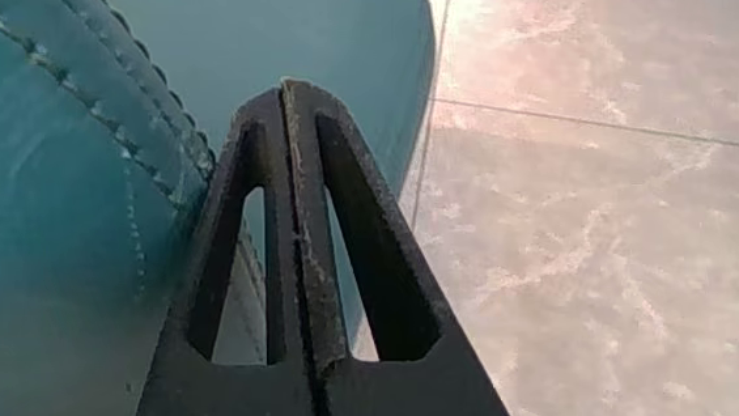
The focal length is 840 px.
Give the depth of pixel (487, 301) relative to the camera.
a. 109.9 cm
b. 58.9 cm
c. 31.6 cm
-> a
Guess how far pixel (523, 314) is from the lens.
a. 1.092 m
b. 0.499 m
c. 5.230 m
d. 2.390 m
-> a
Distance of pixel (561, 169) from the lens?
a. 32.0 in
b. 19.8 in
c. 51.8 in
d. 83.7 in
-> c
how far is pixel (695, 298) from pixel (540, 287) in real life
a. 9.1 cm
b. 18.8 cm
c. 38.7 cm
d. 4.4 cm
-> b
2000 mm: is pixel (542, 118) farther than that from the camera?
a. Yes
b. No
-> b
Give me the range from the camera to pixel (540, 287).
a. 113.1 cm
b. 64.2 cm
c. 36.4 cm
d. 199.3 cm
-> a
